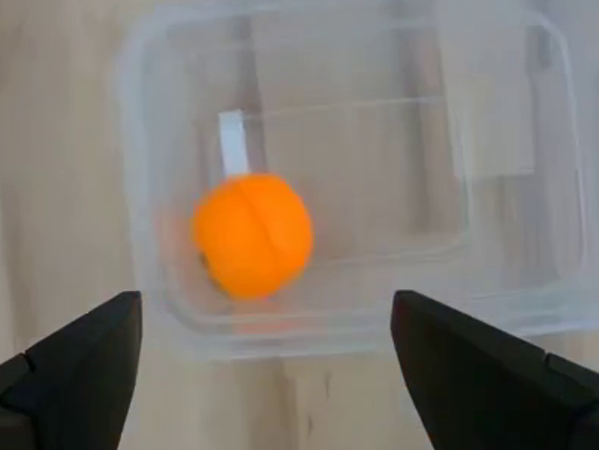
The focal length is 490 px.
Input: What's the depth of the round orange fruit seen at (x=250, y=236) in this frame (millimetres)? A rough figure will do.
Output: 196 mm.
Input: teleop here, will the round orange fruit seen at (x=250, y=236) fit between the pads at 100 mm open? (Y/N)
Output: Y.
